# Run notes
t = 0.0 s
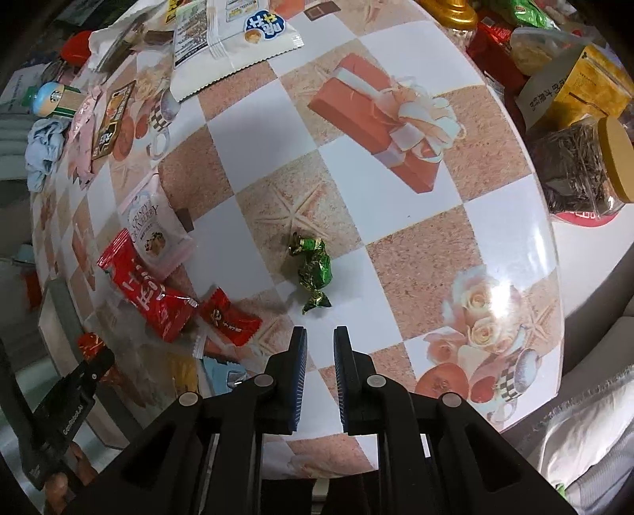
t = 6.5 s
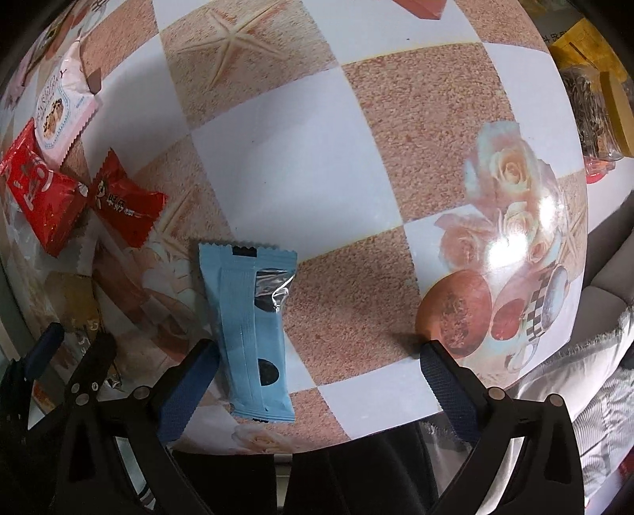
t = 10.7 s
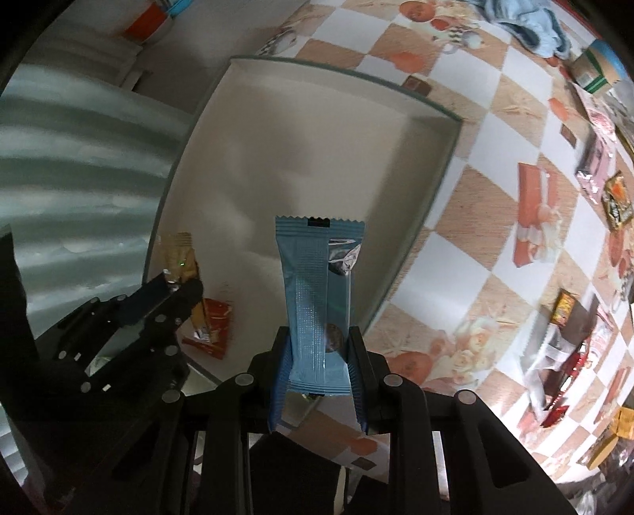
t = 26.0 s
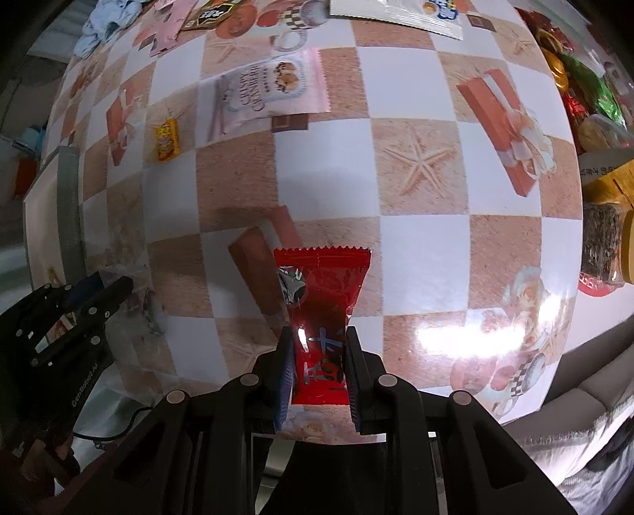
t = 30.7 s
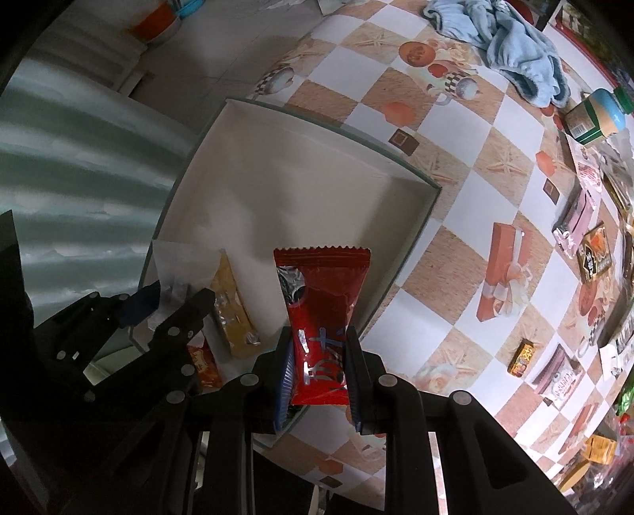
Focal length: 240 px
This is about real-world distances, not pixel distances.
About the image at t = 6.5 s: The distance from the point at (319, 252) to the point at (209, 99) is 0.099m.
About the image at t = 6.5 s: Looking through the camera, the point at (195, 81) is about 0.086m away.
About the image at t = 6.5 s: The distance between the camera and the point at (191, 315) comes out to 0.135m.
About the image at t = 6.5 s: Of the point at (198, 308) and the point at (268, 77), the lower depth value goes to the point at (268, 77).
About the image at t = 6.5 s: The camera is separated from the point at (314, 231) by 0.117m.
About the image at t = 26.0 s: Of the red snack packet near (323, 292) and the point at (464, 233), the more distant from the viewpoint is the point at (464, 233).
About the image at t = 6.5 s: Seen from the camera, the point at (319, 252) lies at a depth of 0.120m.
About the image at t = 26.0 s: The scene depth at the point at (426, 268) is 0.133m.
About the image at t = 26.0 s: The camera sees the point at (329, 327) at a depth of 0.098m.
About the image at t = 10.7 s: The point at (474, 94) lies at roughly 0.162m from the camera.
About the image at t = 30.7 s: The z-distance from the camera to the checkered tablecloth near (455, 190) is 0.206m.
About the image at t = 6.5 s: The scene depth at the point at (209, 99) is 0.091m.
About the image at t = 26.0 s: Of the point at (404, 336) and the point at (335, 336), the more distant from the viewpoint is the point at (404, 336).
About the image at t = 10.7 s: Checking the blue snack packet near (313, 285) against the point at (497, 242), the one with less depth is the blue snack packet near (313, 285).
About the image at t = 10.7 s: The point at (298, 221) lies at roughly 0.101m from the camera.
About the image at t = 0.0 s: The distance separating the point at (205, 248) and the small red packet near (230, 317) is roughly 0.052m.
